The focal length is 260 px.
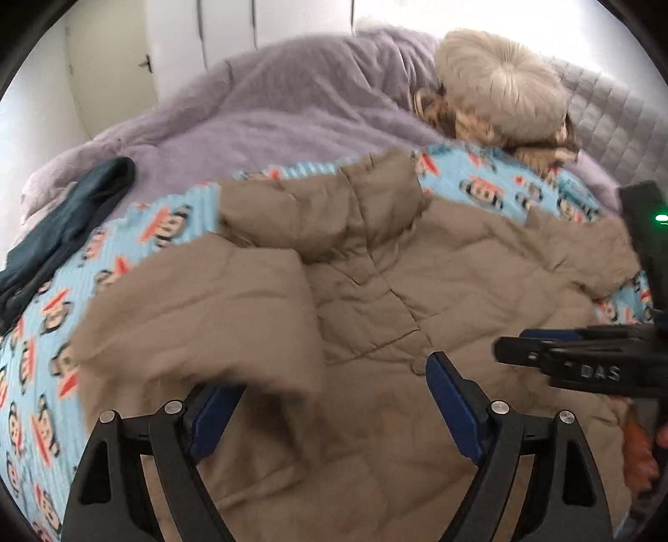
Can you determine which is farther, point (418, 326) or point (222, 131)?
point (222, 131)

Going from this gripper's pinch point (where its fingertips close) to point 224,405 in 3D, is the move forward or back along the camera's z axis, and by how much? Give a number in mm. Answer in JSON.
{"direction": "back", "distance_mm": 45}

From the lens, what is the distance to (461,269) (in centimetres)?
24.3

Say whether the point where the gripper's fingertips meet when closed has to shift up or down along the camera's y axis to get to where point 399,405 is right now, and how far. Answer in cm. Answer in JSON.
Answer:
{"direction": "down", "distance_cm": 4.7}

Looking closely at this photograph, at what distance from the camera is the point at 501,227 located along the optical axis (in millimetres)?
283

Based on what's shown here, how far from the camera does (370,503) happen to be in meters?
0.113

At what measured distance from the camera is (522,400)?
0.151 metres

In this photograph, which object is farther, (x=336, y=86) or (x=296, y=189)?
(x=336, y=86)

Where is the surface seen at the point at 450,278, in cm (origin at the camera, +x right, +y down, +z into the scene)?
(11.3, -0.7, 23.7)

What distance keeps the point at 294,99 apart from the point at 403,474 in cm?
74.3

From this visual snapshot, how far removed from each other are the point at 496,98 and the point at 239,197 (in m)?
0.565

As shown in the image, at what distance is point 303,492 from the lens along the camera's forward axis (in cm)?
11.8

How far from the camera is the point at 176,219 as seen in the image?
0.297 m

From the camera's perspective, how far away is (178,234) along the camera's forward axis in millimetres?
281

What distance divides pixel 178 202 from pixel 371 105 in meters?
0.497

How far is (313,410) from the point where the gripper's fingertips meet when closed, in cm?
4.9

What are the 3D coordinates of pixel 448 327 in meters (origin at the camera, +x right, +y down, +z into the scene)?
(0.095, 0.036, 0.202)

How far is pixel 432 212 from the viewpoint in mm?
280

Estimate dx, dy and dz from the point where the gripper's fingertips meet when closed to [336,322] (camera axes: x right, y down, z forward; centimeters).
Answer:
(0.1, -0.4, 7.5)

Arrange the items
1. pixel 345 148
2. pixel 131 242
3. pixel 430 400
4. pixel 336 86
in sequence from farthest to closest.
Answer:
pixel 336 86 → pixel 345 148 → pixel 131 242 → pixel 430 400

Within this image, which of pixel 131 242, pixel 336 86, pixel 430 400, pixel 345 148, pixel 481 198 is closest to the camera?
pixel 430 400

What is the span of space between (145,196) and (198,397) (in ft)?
1.407

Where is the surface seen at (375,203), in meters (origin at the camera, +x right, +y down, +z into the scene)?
(0.041, -0.085, 0.259)

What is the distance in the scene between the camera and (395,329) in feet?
0.664

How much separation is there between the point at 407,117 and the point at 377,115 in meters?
0.072

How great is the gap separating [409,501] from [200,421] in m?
0.133

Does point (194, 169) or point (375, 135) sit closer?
point (194, 169)
